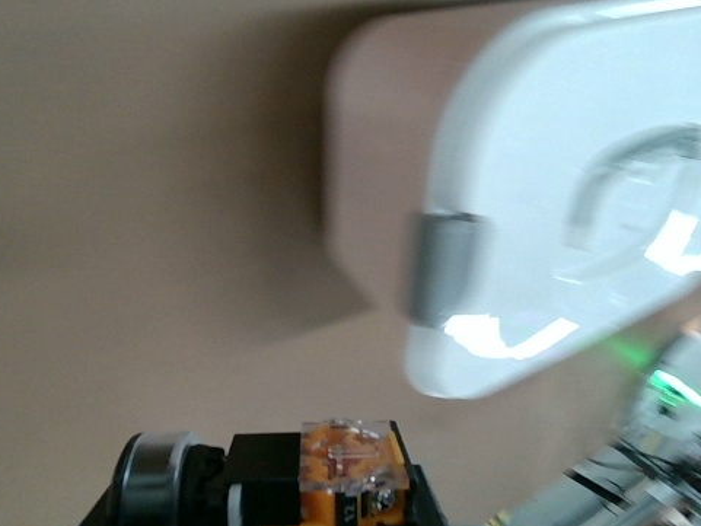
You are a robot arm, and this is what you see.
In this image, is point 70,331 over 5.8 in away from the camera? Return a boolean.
True
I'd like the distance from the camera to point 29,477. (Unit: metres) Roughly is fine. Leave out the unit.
0.39
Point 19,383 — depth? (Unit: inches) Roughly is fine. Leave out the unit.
14
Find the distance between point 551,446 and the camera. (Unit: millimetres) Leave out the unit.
984
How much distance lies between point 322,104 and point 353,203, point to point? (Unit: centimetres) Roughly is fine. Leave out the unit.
8
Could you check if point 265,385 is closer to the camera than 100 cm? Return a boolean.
True
